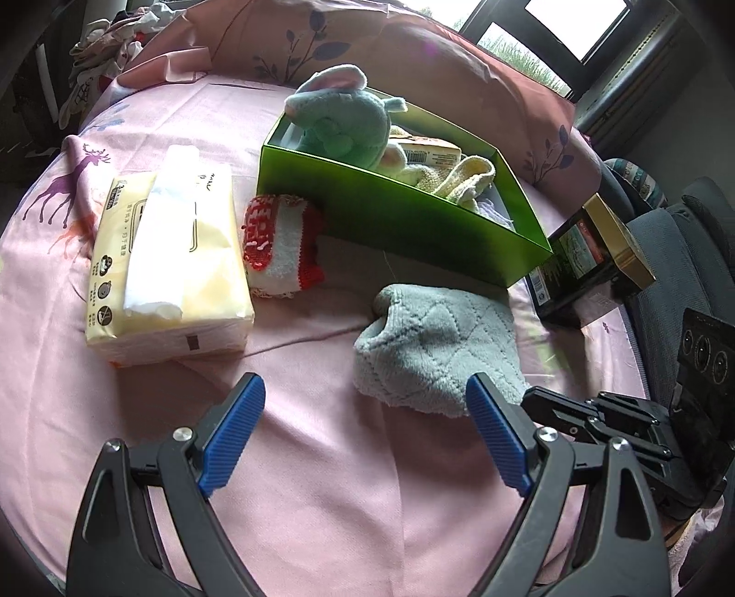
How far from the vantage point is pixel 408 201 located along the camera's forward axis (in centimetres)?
19.3

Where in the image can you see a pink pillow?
(367, 41)

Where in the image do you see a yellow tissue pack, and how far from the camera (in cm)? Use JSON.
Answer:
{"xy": [169, 261], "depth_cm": 10.5}

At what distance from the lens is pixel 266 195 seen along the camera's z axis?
0.580ft

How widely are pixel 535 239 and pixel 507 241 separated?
6.7 centimetres

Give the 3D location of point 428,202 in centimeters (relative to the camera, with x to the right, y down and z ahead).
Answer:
(4.4, -7.1, 19.3)

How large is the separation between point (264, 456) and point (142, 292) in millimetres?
104

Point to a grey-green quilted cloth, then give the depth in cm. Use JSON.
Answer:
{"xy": [437, 345], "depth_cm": 15.5}

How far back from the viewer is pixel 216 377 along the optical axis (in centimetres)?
14.1

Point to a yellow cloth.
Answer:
(464,179)

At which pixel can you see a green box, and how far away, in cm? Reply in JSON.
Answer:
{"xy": [413, 220], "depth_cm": 21.0}

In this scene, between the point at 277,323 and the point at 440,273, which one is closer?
the point at 277,323

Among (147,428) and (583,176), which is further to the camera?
(583,176)

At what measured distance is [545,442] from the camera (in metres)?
0.06

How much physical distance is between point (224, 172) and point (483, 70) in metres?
0.57

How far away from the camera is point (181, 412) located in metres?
0.12

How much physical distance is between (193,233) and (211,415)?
9.3 centimetres

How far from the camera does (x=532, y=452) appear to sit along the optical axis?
0.06 meters

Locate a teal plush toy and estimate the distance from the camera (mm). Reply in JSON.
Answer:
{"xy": [345, 120], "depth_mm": 178}

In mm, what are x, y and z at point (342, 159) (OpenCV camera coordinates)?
(-21, -111, 201)

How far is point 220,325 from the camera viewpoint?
0.385 feet

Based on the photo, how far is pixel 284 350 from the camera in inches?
6.64

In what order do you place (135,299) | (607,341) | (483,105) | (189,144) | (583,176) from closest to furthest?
(135,299)
(189,144)
(607,341)
(483,105)
(583,176)
